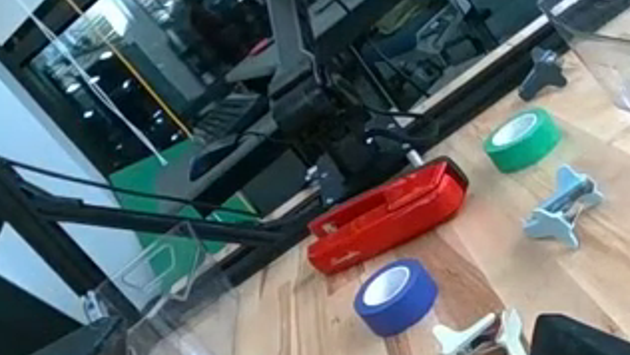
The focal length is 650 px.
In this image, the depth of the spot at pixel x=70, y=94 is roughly 3572mm.
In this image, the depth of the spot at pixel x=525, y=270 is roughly 447mm.
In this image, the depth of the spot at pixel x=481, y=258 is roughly 495mm.
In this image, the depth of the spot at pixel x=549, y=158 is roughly 555mm.
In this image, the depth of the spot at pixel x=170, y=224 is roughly 772mm.
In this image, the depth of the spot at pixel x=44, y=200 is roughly 750mm.
